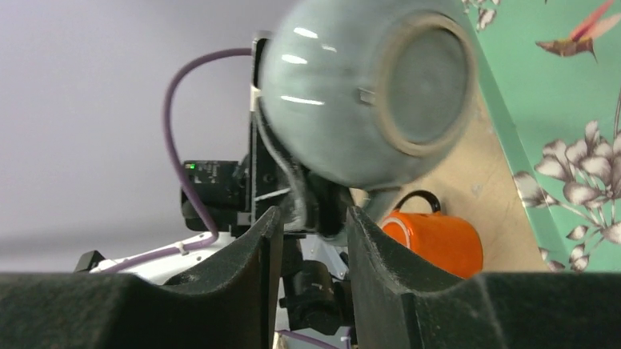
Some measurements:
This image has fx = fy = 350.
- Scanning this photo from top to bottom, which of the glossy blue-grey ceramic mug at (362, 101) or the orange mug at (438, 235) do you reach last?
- The orange mug.
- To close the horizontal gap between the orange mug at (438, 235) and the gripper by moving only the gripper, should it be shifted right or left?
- Right.
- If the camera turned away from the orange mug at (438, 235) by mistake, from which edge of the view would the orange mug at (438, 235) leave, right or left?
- Right.
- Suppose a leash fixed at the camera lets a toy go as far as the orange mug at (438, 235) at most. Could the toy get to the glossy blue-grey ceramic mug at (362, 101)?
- Yes.
